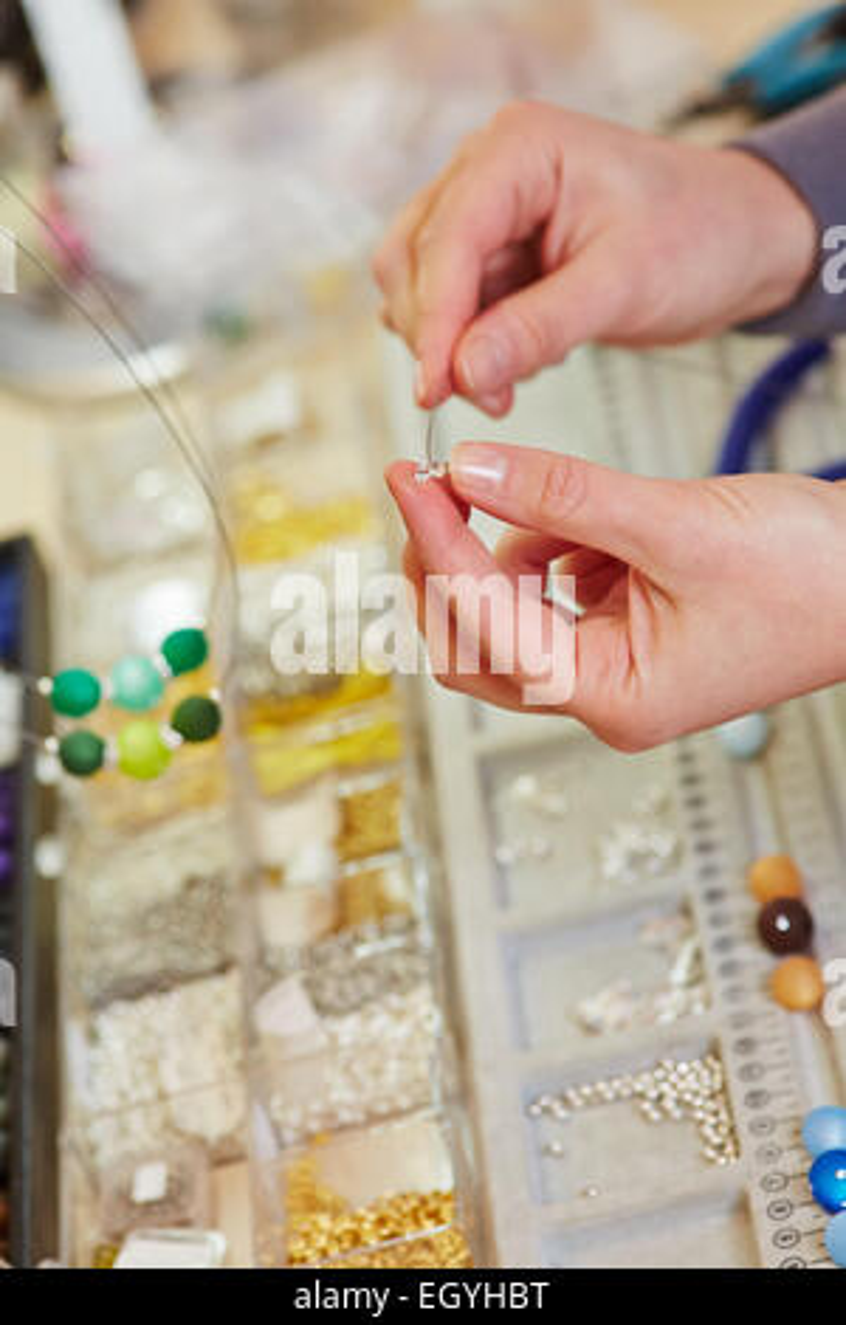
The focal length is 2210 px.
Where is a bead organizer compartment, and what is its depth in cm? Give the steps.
Location: (370, 1199)
Opposite edges: (263, 1219), (458, 1182)
Span in the image = sqrt((458 - 263)^2 + (1219 - 1182)^2) = 198 px
Real span ≈ 5.5 cm
Distance = focal length * real span / span in the image = 2210 * 5.5 / 198 = 61.4 cm
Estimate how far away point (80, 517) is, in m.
0.808
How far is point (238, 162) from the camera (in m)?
0.896
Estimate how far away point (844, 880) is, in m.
0.625
